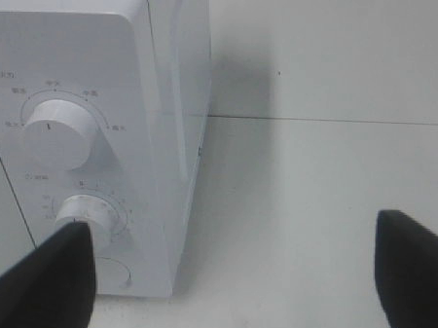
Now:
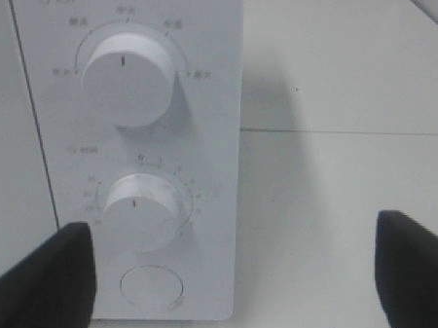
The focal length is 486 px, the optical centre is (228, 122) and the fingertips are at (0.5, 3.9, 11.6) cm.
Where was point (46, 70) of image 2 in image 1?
[0, 122]
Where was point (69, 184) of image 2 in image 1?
[30, 200]
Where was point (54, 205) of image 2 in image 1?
[22, 214]
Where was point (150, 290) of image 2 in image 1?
[105, 274]
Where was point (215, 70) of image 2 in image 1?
[128, 125]
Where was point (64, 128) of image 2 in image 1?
[20, 162]
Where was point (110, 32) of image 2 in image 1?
[43, 98]
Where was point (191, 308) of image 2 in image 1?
[138, 288]
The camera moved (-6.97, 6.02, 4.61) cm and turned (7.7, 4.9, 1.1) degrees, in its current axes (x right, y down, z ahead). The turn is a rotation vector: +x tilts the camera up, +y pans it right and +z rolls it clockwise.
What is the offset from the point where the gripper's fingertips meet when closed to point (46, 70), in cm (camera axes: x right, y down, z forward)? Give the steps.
Same point in image 1: (0, 122)
Lens distortion: small
Corrected for the turn = (0, 122) rotated by (-7.7, -4.9, -1.1) degrees = (-55, 194)
Parallax in y = 194 − 70 = 124 px
Pixels from centre = 194 − 122 = 72 px
Depth = (focal length × move down − pixels from centre × move ahead) / parallax = (486 × 6.02 − 72 × 4.61) / 124 = (2925.72 − 331.92) / 124 = 2593.8 / 124 = 20.9 cm
Right of the camera = (x − centre x) × depth / focal length = (46 − 228) × 20.9 / 486 = -7.8 cm
Down from the camera = (y − centre y) × depth / focal length = (70 − 122) × 20.9 / 486 = -2.2 cm
From the fingertips = (right, down, depth) − fingertips = (-7.8, -2.2, 20.9) − (0.5, 3.9, 11.6) = (-8.3, -6.1, 9.3) cm
Between the fingers? no
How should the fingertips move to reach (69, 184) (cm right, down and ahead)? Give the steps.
Same point in image 1: (30, 200)
Lens distortion: small
Corrected for the turn = (30, 200) rotated by (-7.7, -4.9, -1.1) degrees = (-26, 278)
Parallax in x = -26 − 69 = -95 px
Pixels from centre = -26 − 228 = -254 px
Depth = (focal length × move right − pixels from centre × move ahead) / parallax = (486 × (-6.97) − (-254) × 4.61) / (-95) = (-3387.42 − (-1170.94)) / (-95) = -2216.48 / (-95) = 23.3 cm
Right of the camera = (x − centre x) × depth / focal length = (69 − 228) × 23.3 / 486 = -7.6 cm
Down from the camera = (y − centre y) × depth / focal length = (184 − 122) × 23.3 / 486 = 3.0 cm
From the fingertips = (right, down, depth) − fingertips = (-7.6, 3.0, 23.3) − (0.5, 3.9, 11.6) = (-8.1, -0.9, 11.7) cm
Between the fingers? no
